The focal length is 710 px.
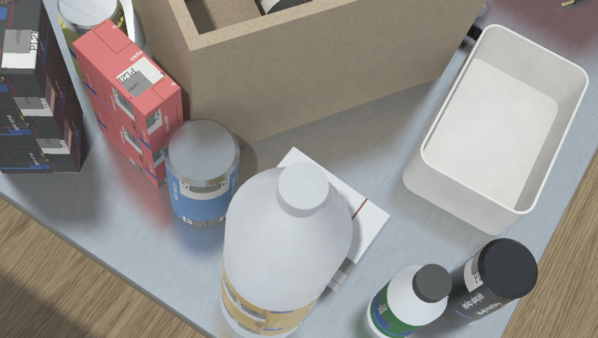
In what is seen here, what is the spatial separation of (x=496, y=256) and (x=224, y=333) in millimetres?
266

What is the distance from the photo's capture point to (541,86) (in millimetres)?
820

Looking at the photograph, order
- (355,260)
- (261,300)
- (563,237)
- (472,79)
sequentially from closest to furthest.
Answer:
(261,300) < (355,260) < (472,79) < (563,237)

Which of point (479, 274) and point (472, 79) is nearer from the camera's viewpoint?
point (479, 274)

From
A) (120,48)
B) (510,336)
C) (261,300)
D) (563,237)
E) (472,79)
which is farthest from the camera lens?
(563,237)

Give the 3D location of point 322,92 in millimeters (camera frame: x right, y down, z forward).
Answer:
(24, -78, 723)

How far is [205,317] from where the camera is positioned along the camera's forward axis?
2.259ft

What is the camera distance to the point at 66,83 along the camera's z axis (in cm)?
66.6

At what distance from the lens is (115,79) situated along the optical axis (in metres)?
0.58

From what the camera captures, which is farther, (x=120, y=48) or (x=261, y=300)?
(x=120, y=48)

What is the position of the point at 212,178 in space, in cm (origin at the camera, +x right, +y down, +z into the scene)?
(-7.4, 0.8, 61.4)

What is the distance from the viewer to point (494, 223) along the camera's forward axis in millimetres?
729

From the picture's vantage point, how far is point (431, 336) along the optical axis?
0.71 metres

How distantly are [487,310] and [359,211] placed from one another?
0.15m

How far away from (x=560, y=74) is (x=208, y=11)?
40.2 centimetres

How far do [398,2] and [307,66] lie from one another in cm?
10.1

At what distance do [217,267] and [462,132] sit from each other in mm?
312

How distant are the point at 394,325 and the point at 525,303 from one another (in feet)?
3.28

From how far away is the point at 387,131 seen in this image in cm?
78.9

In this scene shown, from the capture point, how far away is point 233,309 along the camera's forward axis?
0.61 meters

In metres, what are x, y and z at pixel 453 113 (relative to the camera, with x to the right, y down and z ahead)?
(0.174, -0.063, 0.804)

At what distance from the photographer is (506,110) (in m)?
0.81

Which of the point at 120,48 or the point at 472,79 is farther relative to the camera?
the point at 472,79
